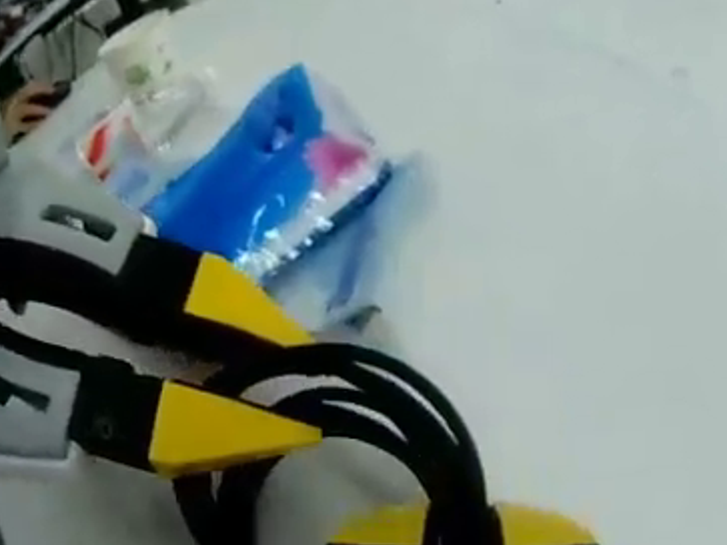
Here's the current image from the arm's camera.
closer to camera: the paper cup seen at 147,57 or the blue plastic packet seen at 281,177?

blue plastic packet

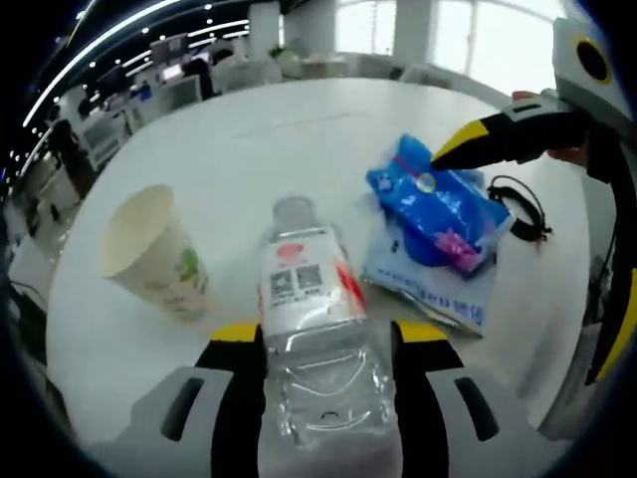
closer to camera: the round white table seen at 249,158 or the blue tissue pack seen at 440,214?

blue tissue pack

